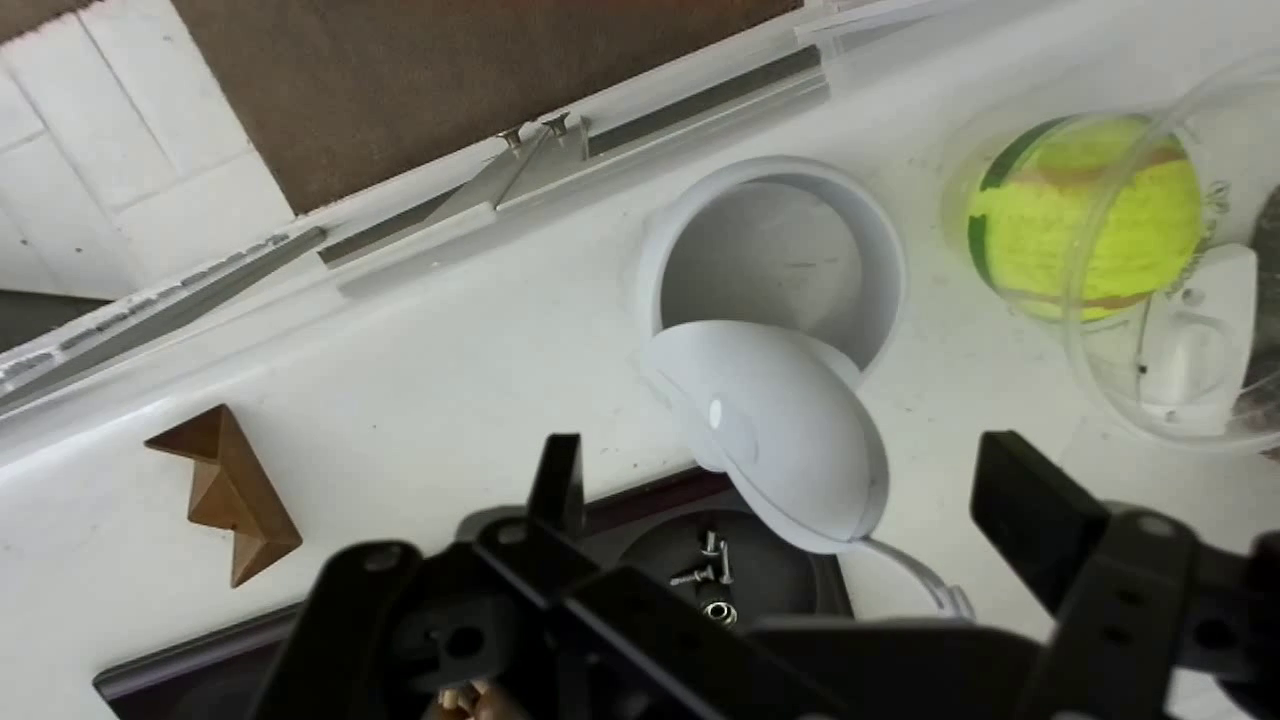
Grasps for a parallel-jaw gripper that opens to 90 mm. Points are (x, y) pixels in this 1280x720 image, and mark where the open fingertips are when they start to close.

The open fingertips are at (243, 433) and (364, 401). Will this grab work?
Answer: No

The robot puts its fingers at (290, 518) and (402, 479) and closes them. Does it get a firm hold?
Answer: No

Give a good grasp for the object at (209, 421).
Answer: [[182, 505], [291, 471]]

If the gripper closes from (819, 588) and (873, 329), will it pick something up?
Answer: Yes

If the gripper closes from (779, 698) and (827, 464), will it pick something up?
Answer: No

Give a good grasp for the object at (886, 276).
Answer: [[708, 460], [886, 415]]

